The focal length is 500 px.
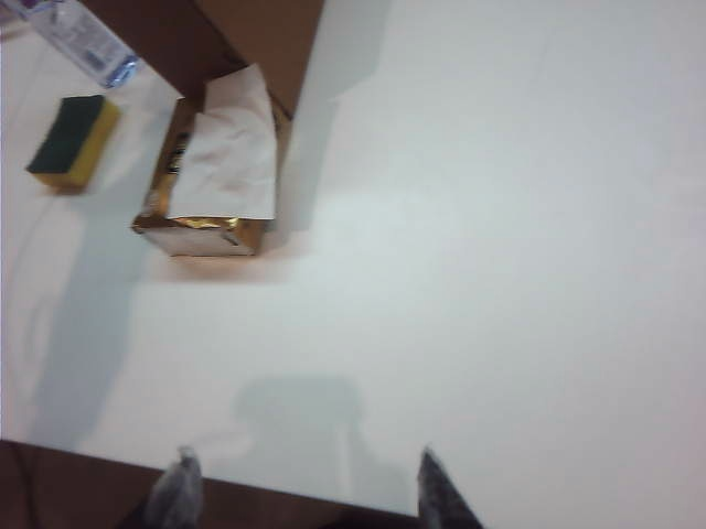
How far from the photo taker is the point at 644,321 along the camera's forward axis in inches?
11.98

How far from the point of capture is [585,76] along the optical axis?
1.250 ft

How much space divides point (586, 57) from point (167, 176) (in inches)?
13.62

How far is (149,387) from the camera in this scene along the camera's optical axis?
0.425 metres

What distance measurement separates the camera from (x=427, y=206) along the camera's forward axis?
391 mm

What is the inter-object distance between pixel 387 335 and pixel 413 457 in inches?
3.29

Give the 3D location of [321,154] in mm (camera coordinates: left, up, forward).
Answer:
(34, 97, 452)

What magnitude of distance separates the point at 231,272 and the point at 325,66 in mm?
223

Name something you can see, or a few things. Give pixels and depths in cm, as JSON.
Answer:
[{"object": "sponge", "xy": [72, 142], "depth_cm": 56.1}]

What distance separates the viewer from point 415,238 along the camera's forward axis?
384 mm

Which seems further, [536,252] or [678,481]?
[536,252]

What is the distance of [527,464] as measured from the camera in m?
0.299

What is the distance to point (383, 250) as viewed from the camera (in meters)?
0.391

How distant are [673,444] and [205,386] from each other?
0.323 metres

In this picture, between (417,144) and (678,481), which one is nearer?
(678,481)

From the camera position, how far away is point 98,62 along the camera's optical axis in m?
0.587

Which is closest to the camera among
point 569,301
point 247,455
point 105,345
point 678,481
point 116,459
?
point 678,481

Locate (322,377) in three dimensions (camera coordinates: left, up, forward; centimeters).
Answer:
(2.7, -8.5, 36.9)
